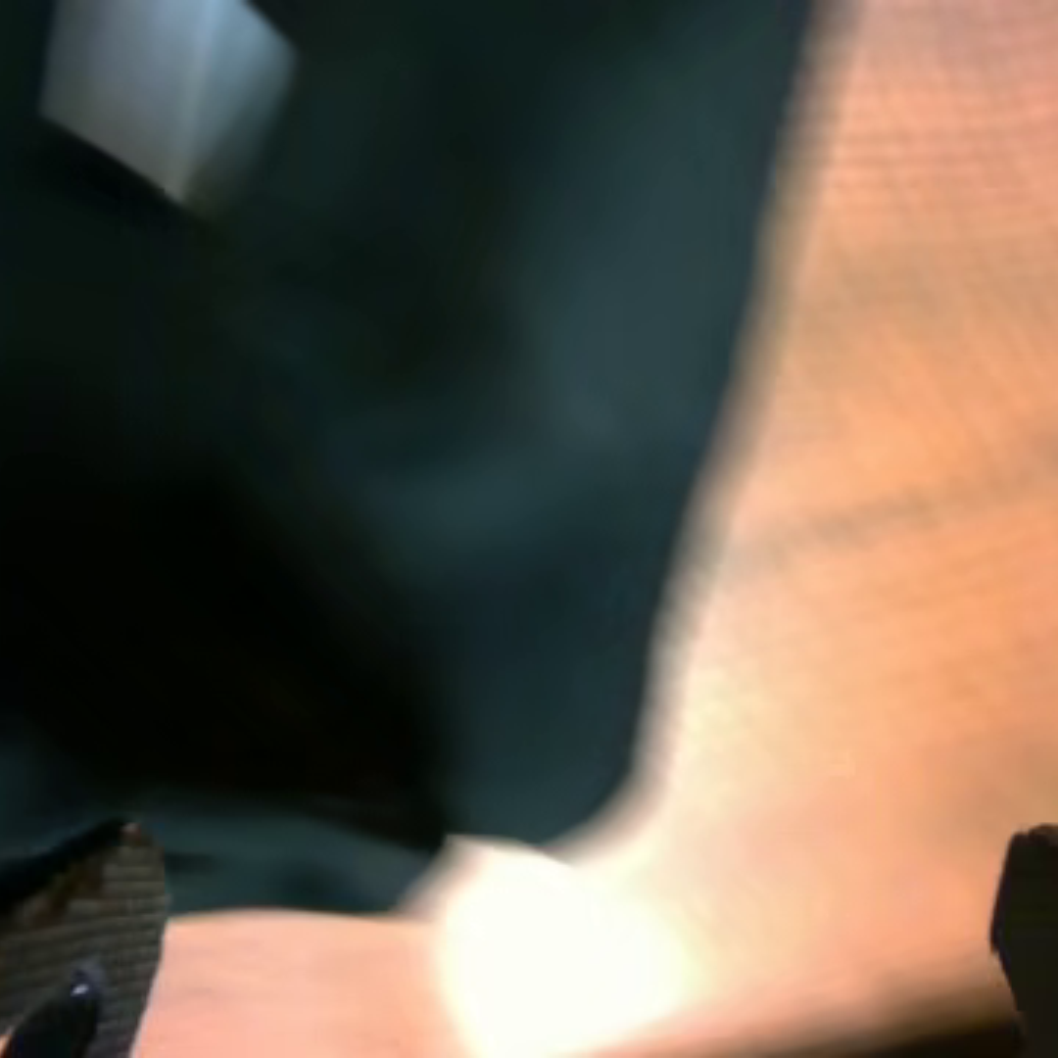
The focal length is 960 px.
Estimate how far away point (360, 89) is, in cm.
14.1
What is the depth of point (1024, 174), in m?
0.173
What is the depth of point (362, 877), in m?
0.223
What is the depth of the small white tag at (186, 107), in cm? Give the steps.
Real span: about 3.3 cm
Endpoints: (42, 107), (277, 107)
Span in pixels = 277 - 42 = 235 px
Distance = focal length * real span / span in pixels = 960 * 3.3 / 235 = 13.5 cm
